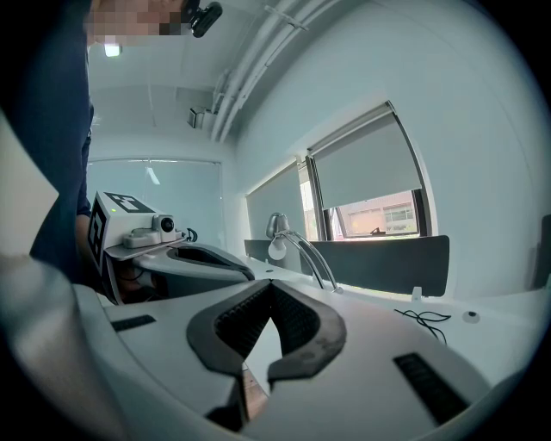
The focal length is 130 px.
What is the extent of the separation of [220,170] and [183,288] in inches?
89.74

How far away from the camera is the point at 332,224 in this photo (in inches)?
43.35

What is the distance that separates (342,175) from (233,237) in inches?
68.98

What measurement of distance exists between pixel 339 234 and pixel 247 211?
151.0cm

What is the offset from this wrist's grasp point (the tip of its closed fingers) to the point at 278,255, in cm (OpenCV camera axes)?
(1.8, 4.7, 23.4)

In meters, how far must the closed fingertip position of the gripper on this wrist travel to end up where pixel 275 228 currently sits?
0.202

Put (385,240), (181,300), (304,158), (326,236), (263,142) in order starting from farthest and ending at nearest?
(263,142) → (304,158) → (326,236) → (385,240) → (181,300)

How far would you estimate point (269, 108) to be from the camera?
1.233 meters

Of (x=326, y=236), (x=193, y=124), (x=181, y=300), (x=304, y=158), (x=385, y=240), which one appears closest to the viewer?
(x=181, y=300)

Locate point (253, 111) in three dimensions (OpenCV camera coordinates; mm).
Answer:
(-302, -1542, 1558)

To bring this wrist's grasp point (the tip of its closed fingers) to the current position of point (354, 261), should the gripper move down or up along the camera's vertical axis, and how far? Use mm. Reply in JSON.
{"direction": "down", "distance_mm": 157}

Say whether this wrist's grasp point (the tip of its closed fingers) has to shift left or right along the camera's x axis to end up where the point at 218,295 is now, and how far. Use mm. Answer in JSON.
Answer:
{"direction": "left", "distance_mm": 30}

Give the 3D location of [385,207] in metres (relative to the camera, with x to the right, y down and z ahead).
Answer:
(0.866, -0.087, 0.836)

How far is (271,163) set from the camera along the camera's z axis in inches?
50.19

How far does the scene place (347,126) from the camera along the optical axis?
28.95 inches

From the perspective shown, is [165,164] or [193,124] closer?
[165,164]

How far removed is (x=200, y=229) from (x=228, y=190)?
76.8cm

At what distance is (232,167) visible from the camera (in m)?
2.132

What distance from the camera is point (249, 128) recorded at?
1692 mm

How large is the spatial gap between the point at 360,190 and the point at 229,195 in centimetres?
185.9

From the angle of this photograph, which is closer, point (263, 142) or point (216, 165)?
point (263, 142)

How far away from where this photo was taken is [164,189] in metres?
1.550

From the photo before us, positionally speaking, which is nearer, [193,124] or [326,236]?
[326,236]

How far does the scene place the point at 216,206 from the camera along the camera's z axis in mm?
1952

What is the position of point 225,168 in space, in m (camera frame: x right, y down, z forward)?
(-0.830, -0.853, 2.070)

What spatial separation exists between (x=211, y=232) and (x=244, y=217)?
1.919ft

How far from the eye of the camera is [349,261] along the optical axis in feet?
1.896
